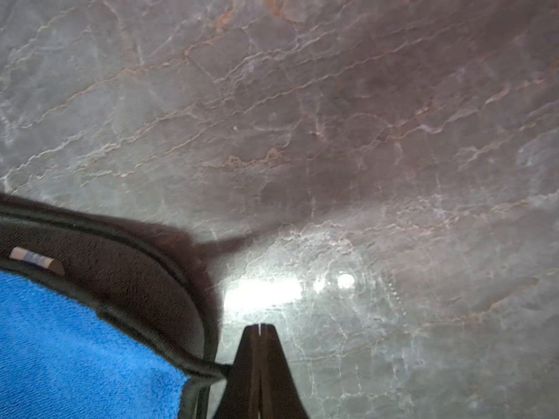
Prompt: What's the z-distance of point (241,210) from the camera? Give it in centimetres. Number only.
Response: 14.2

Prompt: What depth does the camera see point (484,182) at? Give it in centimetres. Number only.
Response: 14.7

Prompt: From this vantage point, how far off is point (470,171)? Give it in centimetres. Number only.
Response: 14.5

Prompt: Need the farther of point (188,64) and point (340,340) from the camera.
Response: point (340,340)

